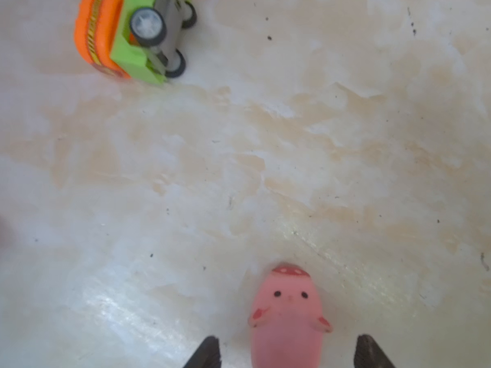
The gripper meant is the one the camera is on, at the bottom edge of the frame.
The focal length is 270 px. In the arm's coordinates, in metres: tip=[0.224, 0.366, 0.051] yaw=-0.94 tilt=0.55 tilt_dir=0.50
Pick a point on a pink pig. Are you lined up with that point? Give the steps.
Pink pig: pixel (287, 322)
Spot straight below the gripper: (281, 335)
Gap right in the image ≈ 0.003 m
Gap up in the image ≈ 0.005 m
Image right, in the arm's axes = (cos(yaw), sin(yaw)) = (cos(-0.94), sin(-0.94)) = (0.590, -0.808)
Image up, in the arm's axes = (-sin(yaw), cos(yaw)) = (0.808, 0.590)
Move = gap right × image right + gap up × image up = 0.003 × (0.590, -0.808) + 0.005 × (0.808, 0.590) = (0.006, 0.001) m
New position = tip + move = (0.224, 0.366) + (0.006, 0.001) = (0.230, 0.367) m
Length of the move = √(0.006² + 0.001²) = 0.006 m
Lined up (within 0.02 m)? 0.006 < 0.02, so yes
